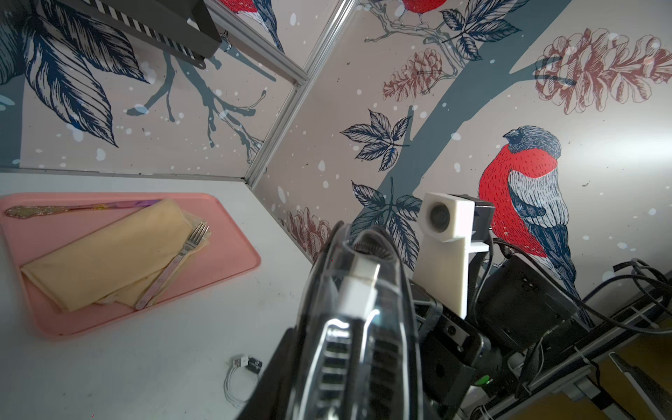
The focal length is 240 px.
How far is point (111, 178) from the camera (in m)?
0.540
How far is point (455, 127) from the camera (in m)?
0.624
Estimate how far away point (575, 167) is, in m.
0.525
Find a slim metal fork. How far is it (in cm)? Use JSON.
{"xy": [199, 232], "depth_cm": 54.8}
